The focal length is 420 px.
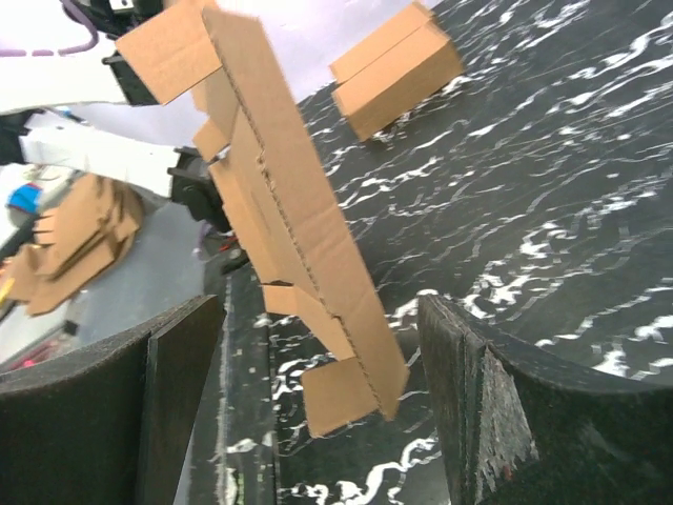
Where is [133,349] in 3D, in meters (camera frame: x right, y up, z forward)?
(-0.047, -0.021, 0.094)

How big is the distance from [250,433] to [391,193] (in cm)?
33.9

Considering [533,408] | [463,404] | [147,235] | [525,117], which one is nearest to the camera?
[533,408]

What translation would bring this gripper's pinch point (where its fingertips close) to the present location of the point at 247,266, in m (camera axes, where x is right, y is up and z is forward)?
(-0.130, 0.001, 0.489)

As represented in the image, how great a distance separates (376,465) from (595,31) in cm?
55.7

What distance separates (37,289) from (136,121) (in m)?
0.541

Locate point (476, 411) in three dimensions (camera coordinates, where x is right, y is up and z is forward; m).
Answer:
(0.033, -0.037, 0.098)

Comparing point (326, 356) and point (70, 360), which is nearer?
point (70, 360)

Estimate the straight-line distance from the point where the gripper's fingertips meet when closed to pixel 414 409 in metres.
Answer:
0.265

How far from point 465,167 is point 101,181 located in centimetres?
102.7

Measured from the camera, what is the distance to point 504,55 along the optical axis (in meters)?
0.571

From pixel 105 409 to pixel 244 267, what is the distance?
570mm

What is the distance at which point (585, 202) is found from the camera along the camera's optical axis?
1.274ft

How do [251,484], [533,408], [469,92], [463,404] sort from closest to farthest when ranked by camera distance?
[533,408]
[463,404]
[251,484]
[469,92]

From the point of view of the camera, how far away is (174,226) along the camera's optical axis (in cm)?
86.2

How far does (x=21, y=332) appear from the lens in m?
1.020

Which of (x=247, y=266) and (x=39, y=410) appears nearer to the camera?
(x=39, y=410)

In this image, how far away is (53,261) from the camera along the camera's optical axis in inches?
42.12

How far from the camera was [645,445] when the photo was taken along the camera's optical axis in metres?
0.050

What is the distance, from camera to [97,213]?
104.7cm

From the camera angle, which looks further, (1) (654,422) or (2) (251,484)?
(2) (251,484)

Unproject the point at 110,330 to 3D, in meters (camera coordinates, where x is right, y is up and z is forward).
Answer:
(-0.426, -0.140, 0.773)

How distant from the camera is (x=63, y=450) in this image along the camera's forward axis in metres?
0.068

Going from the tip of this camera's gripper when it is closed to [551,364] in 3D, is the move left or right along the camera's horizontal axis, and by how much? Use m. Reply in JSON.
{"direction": "right", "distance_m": 0.050}

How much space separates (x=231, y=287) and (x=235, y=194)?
26.5 centimetres

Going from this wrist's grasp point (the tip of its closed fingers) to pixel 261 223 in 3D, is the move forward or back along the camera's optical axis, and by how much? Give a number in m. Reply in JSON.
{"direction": "forward", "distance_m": 0.233}

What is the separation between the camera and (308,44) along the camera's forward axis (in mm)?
801
